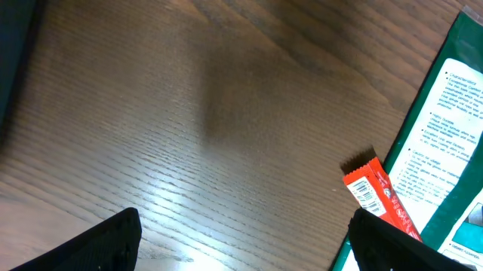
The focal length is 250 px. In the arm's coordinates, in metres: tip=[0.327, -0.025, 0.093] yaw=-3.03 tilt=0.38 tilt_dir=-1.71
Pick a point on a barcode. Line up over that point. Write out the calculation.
Barcode: at (363, 191)
Spot straight below the gripper: (229, 166)
Offset right in the image ≈ 0.105 m
Offset up in the image ≈ -0.018 m
Image right, in the arm's axes = (cos(yaw), sin(yaw)) = (cos(-3.03), sin(-3.03)) = (-0.994, -0.111)
Image up, in the arm's axes = (-sin(yaw), cos(yaw)) = (0.111, -0.994)
Move = offset right × image right + offset up × image up = 0.105 × (-0.994, -0.111) + (-0.018) × (0.111, -0.994) = (-0.106, 0.006) m
Target = tip + move = (0.327, -0.025) + (-0.106, 0.006) = (0.221, -0.019) m
Distance to move = √((-0.106)² + 0.006²) = 0.106 m
Already lined up (within 0.02 m)? 0.106 ≥ 0.02, so no
